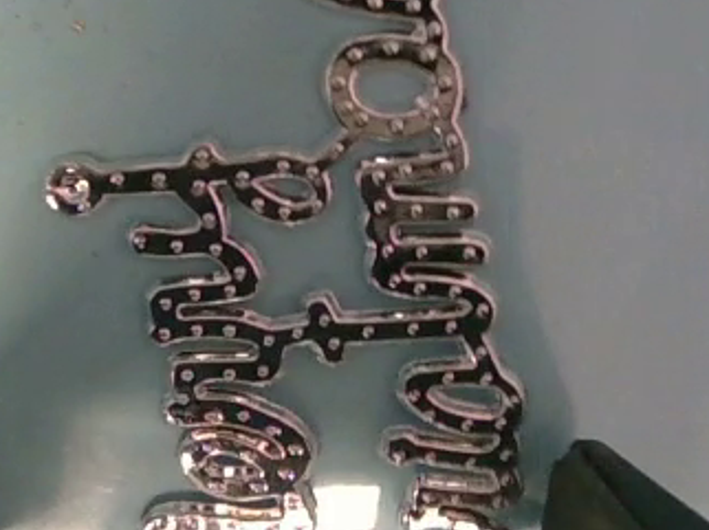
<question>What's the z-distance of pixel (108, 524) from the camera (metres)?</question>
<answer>0.099</answer>
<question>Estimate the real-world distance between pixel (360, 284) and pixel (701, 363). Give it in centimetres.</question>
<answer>3.9</answer>
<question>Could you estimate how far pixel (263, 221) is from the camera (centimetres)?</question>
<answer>8.9</answer>
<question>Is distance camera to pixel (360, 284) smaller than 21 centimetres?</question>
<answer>yes</answer>
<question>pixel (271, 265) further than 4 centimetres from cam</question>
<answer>yes</answer>
